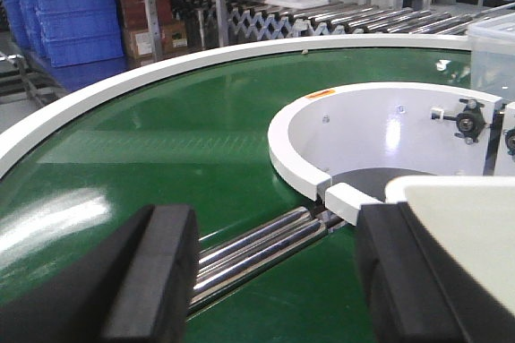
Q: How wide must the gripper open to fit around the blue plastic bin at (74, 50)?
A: 0.16m
